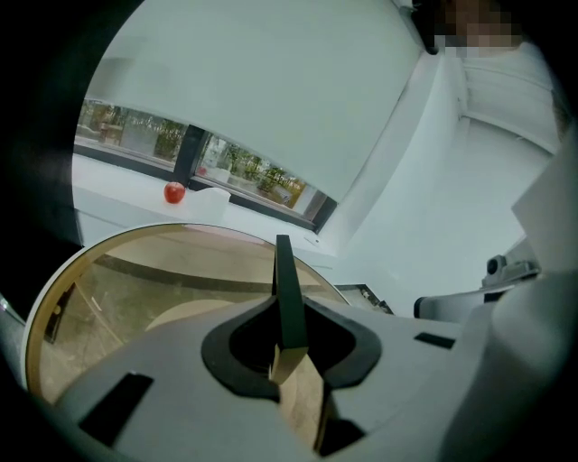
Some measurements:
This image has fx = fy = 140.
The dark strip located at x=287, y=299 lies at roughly 95mm from the camera.
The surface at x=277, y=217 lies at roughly 863mm from the camera.
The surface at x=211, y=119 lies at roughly 394mm from the camera.
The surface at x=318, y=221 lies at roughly 1019mm from the camera.
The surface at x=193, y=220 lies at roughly 413mm from the camera.
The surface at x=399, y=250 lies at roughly 1315mm from the camera.
